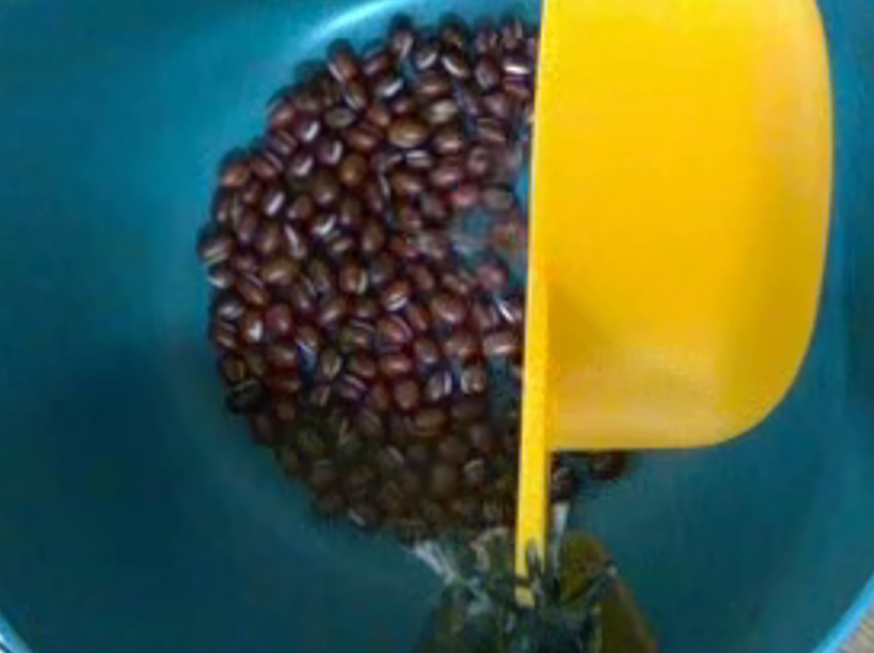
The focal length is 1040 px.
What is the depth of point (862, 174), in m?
0.18
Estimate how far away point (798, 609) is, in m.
0.16
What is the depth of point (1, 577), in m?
0.16
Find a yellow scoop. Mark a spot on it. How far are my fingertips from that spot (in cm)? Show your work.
Where the fingertips would meet: at (548, 584), depth ≈ 9.5 cm
Yellow scoop: at (683, 65), depth ≈ 10.7 cm
Ahead = object depth − fingertip depth = 10.7 − 9.5 = 1.2 cm
Right of the fingertips ≈ 1.4 cm
Down from the fingertips ≈ -4.9 cm
Total distance = √(ahead² + right² + down²) = √(1.2² + 1.4² + (-4.9)²) = 5.2 cm
